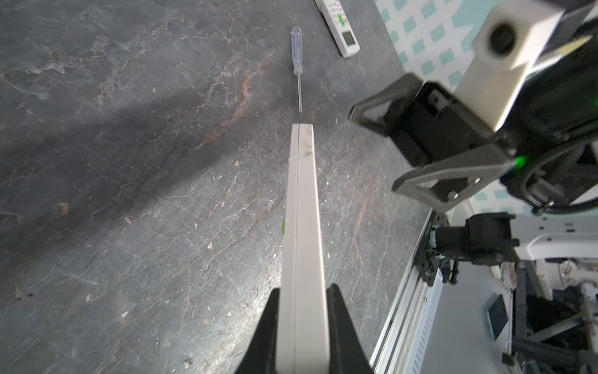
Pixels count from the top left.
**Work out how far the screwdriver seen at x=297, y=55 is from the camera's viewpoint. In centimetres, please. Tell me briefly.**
The screwdriver seen at x=297, y=55 sits about 33 centimeters away.

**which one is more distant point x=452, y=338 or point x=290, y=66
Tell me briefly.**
That's point x=452, y=338.

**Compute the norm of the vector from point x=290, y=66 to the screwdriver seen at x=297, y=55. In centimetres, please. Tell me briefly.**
Somewhere around 2 centimeters.

